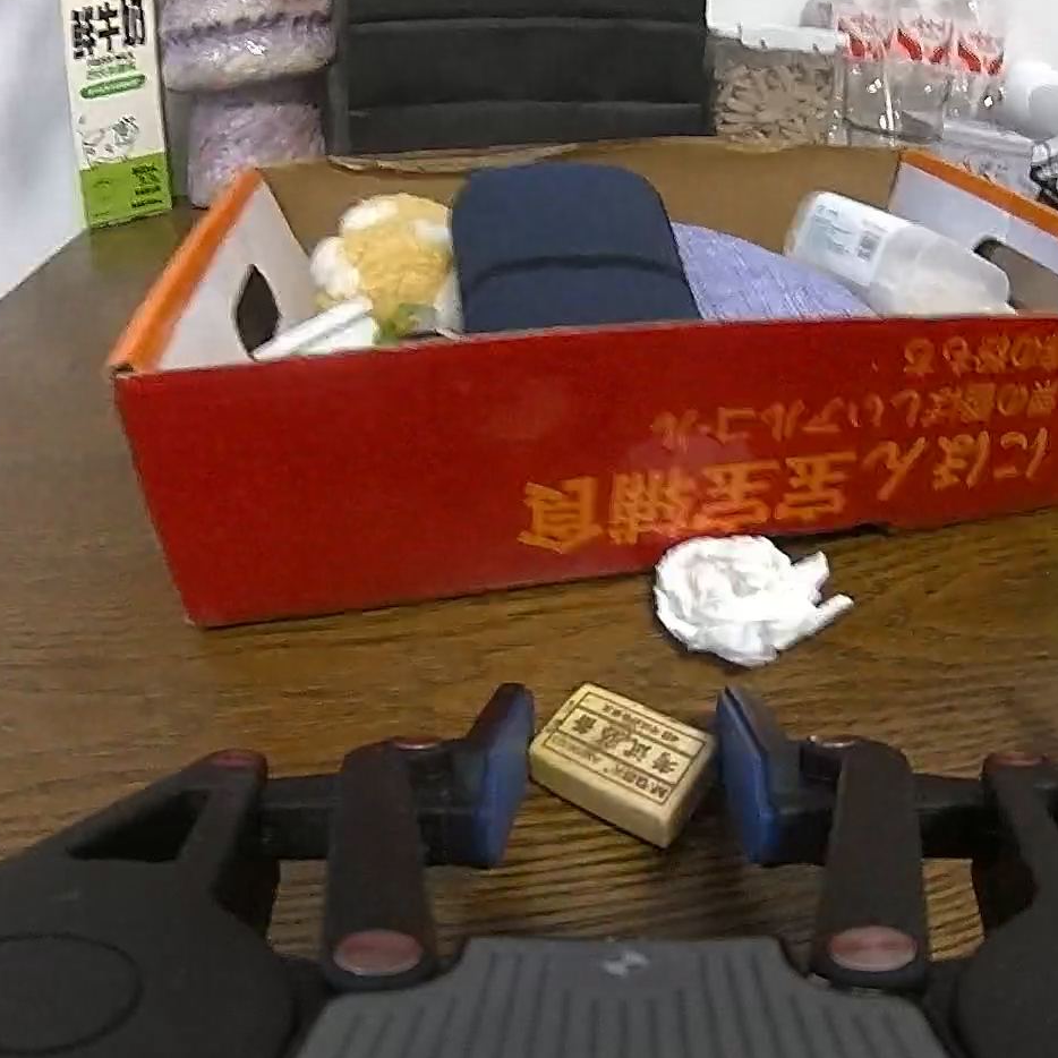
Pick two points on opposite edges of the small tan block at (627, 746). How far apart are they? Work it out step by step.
Actual size ≈ 2.2 cm
Opposite edges: (595, 814), (647, 708)
Size in the image = √((647 - 595)² + (814 - 708)²) = 118 px
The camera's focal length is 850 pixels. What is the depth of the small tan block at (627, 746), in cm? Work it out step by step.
Depth = focal length × actual size / size in the image = 850 × 2.2 / 118 = 15.8 cm
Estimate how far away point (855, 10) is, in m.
0.605
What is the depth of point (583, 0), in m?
0.518
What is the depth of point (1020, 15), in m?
0.665
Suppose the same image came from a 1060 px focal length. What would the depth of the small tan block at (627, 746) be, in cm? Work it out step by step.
Depth = focal length × actual size / size in the image = 1060 × 2.2 / 118 = 19.8 cm
